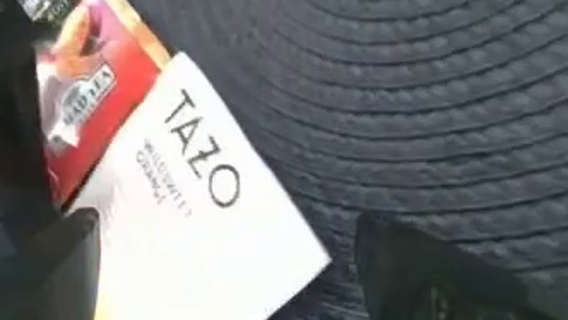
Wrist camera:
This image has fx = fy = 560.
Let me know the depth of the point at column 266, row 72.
0.134 m

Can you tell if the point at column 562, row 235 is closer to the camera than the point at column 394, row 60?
yep

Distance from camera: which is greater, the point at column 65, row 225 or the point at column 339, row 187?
the point at column 339, row 187

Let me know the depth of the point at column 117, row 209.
0.141 m

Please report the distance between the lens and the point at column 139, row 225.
0.136 m

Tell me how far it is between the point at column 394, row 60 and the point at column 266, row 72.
0.031 m

